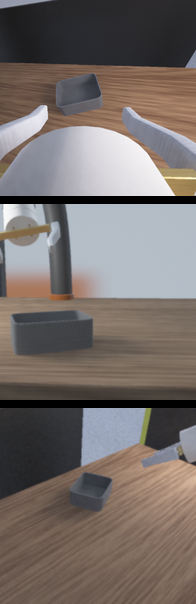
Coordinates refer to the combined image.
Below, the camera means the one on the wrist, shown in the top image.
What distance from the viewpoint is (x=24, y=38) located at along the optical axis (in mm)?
806

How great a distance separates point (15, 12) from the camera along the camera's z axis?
66.6cm

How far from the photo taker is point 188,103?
30.5 cm

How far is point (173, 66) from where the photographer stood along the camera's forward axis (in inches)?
30.72

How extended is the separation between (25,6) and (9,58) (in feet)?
1.885

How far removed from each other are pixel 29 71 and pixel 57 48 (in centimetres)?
45.2

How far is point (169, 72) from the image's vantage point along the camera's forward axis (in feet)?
1.218

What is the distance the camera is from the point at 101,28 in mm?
668

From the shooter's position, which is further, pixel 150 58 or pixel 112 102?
pixel 150 58

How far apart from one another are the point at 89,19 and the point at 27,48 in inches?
21.96

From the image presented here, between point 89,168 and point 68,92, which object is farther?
point 68,92

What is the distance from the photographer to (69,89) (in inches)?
14.32

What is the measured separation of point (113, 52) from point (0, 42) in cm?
89.9

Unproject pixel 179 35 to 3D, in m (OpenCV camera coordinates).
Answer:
(0.403, -0.311, 0.639)

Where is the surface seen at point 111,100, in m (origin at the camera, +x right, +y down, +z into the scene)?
(0.036, 0.006, 0.329)

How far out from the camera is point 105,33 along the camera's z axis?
0.684m

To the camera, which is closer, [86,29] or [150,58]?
[86,29]

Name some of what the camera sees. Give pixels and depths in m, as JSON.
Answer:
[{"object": "tray", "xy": [78, 93], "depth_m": 0.350}]
